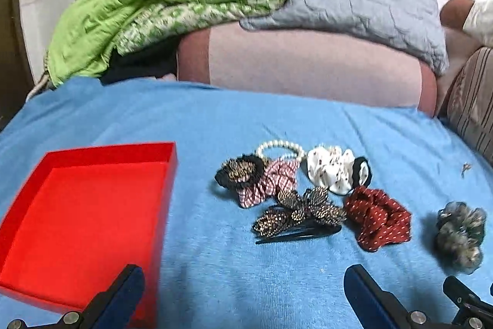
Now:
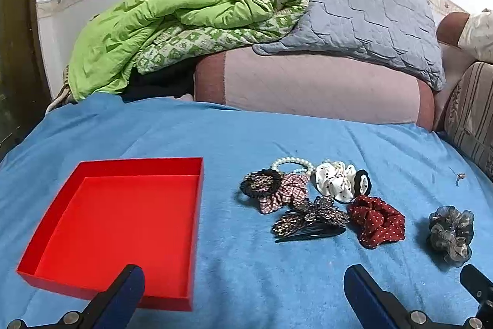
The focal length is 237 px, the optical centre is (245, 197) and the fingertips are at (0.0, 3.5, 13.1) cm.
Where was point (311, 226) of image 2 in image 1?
[299, 226]
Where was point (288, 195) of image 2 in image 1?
[273, 186]
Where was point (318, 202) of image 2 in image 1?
[308, 196]
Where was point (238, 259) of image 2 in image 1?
[210, 266]
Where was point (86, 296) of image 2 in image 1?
[48, 305]
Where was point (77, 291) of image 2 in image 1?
[40, 299]
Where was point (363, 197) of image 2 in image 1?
[363, 189]
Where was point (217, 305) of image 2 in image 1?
[182, 323]
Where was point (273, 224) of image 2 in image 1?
[254, 222]
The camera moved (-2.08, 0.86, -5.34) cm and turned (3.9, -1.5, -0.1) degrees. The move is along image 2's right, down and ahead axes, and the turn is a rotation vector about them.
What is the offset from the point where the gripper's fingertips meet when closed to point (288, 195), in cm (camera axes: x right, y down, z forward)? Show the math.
Same point in image 1: (273, 186)
Lens distortion: small
With the camera's turn undone = (273, 186) rotated by (-3.9, 1.5, 0.1) degrees = (279, 202)
Disparity in x = 279 - 288 = -9 px, too small to triangulate
Depth by eye: about 32.5 cm
Right of the camera = (x - centre x) * depth / focal length = (288 - 245) * 32.5 / 237 = 5.9 cm
Down from the camera = (y - centre y) * depth / focal length = (195 - 197) * 32.5 / 237 = -0.3 cm
From the fingertips = (right, down, depth) - fingertips = (5.9, -0.3, 32.5) - (0.0, 3.5, 13.1) = (5.9, -3.8, 19.4) cm
Would the fingertips close on that exact spot? no
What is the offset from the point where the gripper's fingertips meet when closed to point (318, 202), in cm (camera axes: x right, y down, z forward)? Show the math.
Same point in image 1: (308, 196)
Lens distortion: small
With the camera's turn undone = (308, 196) rotated by (-3.9, 1.5, 0.1) degrees = (315, 212)
Disparity in y = 212 - 202 = 10 px
Pixels from centre = 212 - 197 = 15 px
Depth = (focal length * move down - pixels from centre * move ahead) / disparity = (237 * 0.86 - 15 * (-5.34)) / 10 = (203.82 - (-80.1)) / 10 = 283.92 / 10 = 28.4 cm
Right of the camera: about 9.1 cm
Down from the camera: about 0.7 cm
From the fingertips = (right, down, depth) - fingertips = (9.1, 0.7, 28.4) - (0.0, 3.5, 13.1) = (9.1, -2.8, 15.3) cm
Would the fingertips close on that exact spot? no
